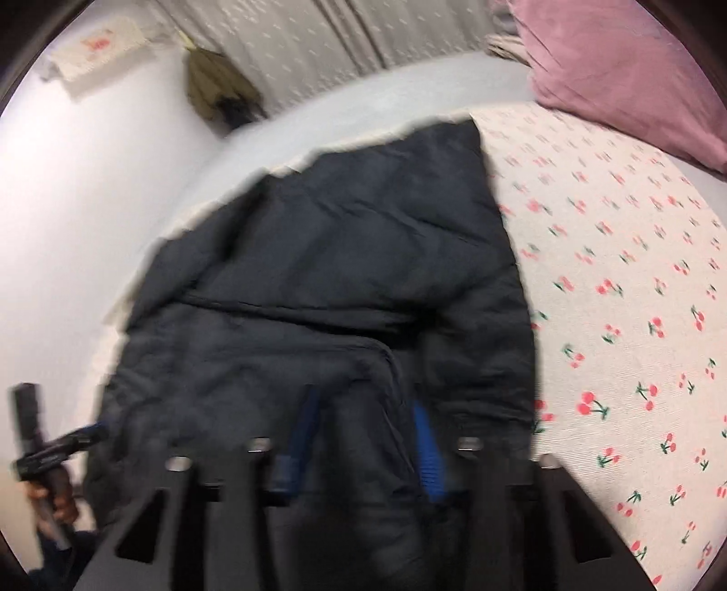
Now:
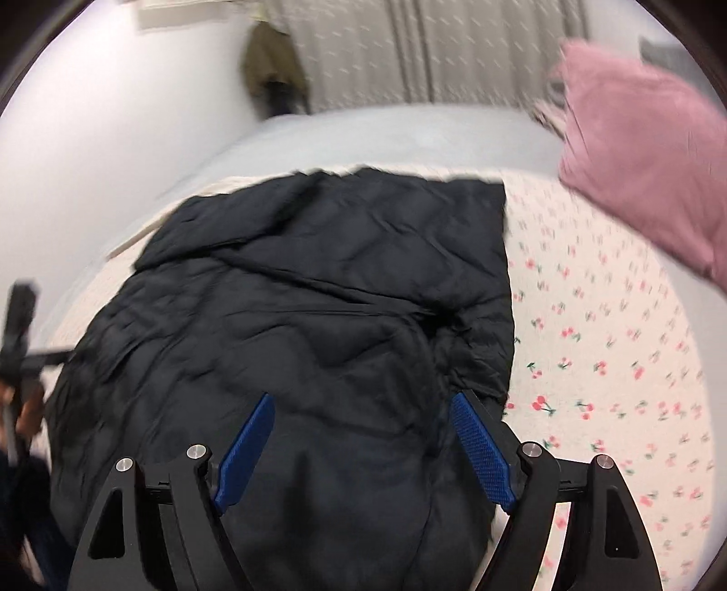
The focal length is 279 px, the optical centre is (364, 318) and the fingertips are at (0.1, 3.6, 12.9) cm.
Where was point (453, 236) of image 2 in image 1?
[420, 198]
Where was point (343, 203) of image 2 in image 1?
[290, 200]
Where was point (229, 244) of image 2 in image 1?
[187, 283]
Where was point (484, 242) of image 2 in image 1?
[462, 195]
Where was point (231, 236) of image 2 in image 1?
[187, 274]
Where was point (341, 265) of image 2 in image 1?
[289, 280]
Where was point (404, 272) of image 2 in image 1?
[361, 268]
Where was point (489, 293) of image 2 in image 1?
[484, 270]
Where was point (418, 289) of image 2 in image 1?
[380, 290]
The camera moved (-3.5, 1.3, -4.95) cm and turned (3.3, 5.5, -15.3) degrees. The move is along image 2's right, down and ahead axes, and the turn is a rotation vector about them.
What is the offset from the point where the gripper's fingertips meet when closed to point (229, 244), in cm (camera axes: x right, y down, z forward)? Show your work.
Same point in image 1: (187, 283)
Lens distortion: too large to triangulate
Depth by eye ≈ 27.9 cm
Right of the camera ≈ -15.1 cm
Down from the camera ≈ -8.3 cm
From the fingertips = (right, down, depth) - fingertips = (-15.1, -8.3, 27.9) - (0.1, 3.6, 12.9) = (-15.2, -11.9, 15.0) cm
Between the fingers? no
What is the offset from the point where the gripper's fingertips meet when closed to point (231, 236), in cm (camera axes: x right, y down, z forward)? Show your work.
Same point in image 1: (187, 274)
Lens distortion: too large to triangulate
Depth by eye ≈ 27.0 cm
Right of the camera ≈ -14.4 cm
Down from the camera ≈ -8.9 cm
From the fingertips = (right, down, depth) - fingertips = (-14.4, -8.9, 27.0) - (0.1, 3.6, 12.9) = (-14.5, -12.5, 14.1) cm
Between the fingers? no
